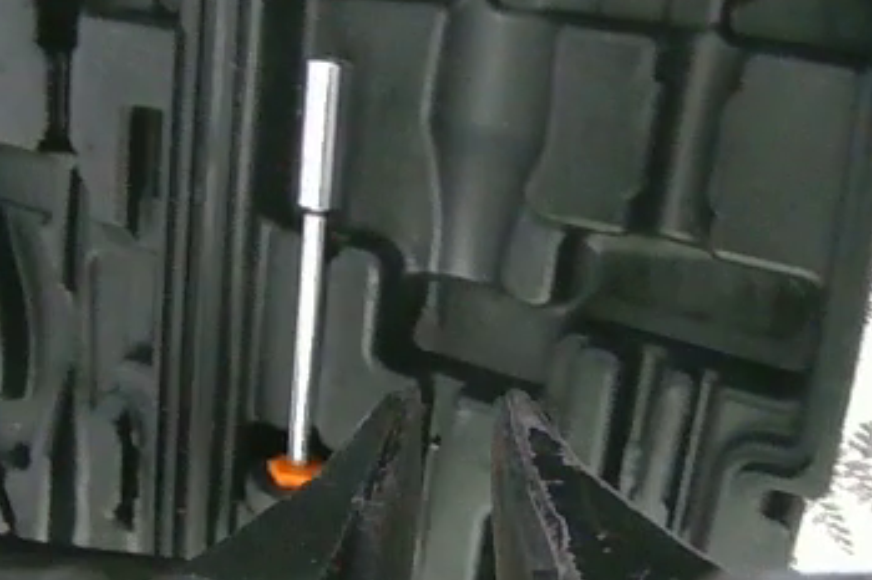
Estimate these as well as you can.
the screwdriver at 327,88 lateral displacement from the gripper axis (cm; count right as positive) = -2.8
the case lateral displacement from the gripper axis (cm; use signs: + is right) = +3.3
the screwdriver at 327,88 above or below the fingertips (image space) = above
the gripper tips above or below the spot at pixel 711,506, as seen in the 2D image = above
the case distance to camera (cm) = 19.1
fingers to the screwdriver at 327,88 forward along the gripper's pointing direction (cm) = 8.9
